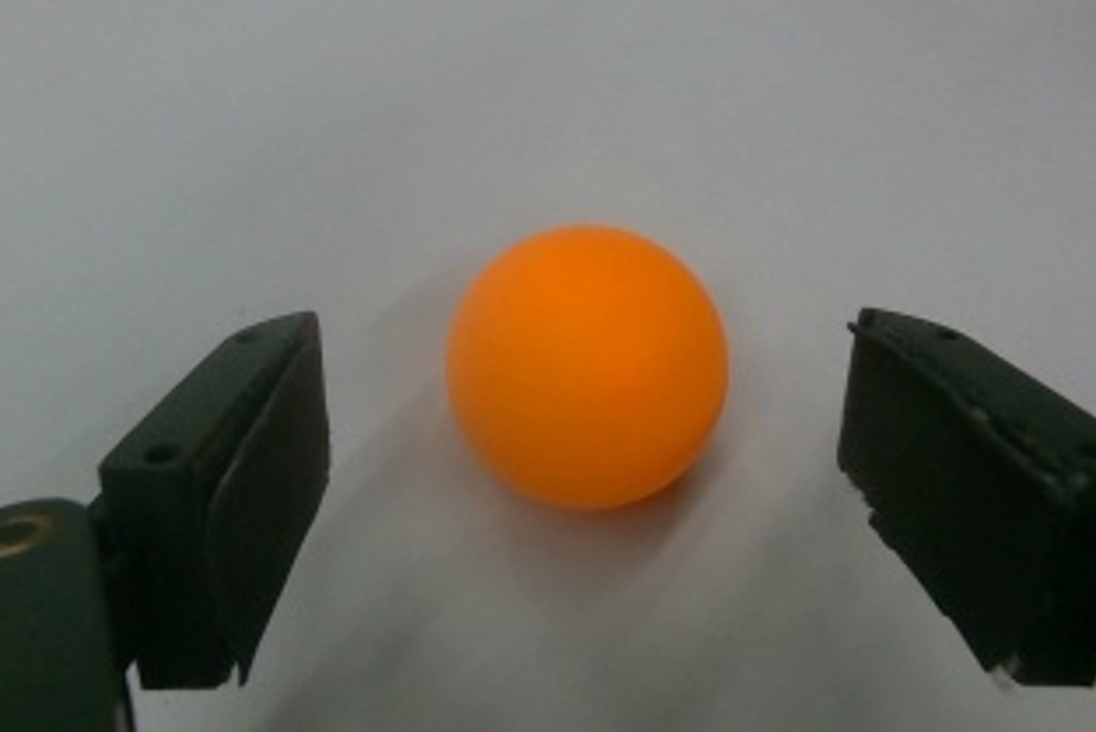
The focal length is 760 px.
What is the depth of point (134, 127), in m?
0.152
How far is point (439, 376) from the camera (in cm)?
12.9
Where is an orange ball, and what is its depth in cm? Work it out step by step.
Pixel: (586, 366)
Edge pixels: (446, 367), (726, 367)
Apparent span = 726 - 446 = 280 px
Real span ≈ 3.7 cm
Depth = focal length × real span / apparent span = 760 × 3.7 / 280 = 10.0 cm
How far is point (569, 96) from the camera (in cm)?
16.3
